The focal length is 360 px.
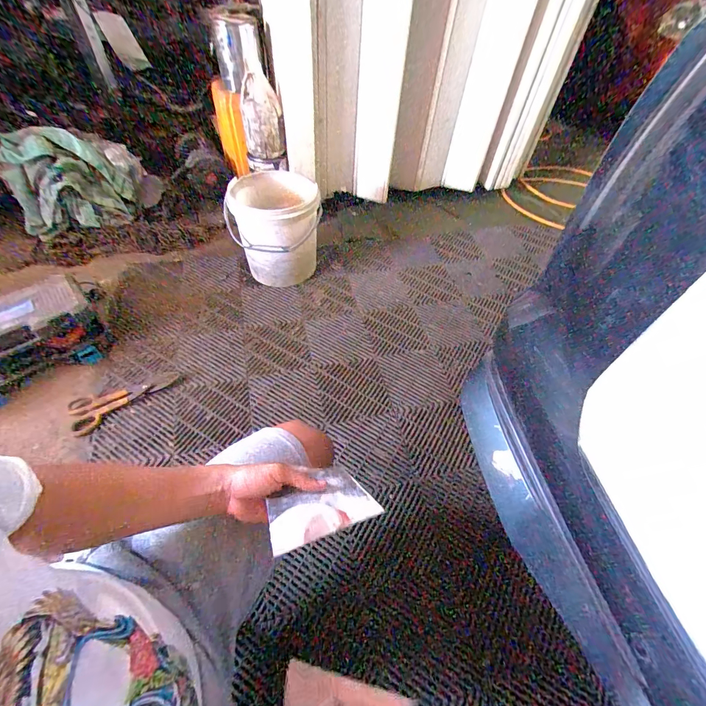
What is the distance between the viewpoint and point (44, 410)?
3.215 ft

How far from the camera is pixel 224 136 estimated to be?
144.9cm

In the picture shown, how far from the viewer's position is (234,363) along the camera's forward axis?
1.088 meters

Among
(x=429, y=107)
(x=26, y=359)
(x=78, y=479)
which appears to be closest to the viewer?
(x=78, y=479)

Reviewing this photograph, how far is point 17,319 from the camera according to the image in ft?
3.180

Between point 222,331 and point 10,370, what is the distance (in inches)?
21.56

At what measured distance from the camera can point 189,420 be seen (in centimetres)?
98.1

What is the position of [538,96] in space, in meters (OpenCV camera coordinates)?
(0.741, -1.027, 1.418)

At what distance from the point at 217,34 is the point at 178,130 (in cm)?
50.1

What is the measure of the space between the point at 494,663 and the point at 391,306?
3.243ft

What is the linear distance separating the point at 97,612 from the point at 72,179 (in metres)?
1.455

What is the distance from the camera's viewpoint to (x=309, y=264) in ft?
3.997

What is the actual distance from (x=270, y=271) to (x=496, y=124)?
1116mm

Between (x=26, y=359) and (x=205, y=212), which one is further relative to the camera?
(x=205, y=212)

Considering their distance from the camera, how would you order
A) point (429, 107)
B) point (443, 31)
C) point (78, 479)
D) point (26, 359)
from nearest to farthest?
point (78, 479)
point (26, 359)
point (443, 31)
point (429, 107)

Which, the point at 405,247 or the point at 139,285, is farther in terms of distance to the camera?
the point at 405,247

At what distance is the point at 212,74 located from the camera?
130.1 cm

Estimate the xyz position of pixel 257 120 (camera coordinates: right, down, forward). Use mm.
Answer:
(-354, -870, 1330)

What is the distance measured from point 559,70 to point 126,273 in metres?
1.787

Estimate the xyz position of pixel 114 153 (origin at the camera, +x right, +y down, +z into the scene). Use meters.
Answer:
(-0.911, -0.766, 1.368)

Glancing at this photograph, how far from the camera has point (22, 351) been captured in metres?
0.967

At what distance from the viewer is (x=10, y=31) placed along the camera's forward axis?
120.1 centimetres

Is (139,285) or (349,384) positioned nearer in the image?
(349,384)
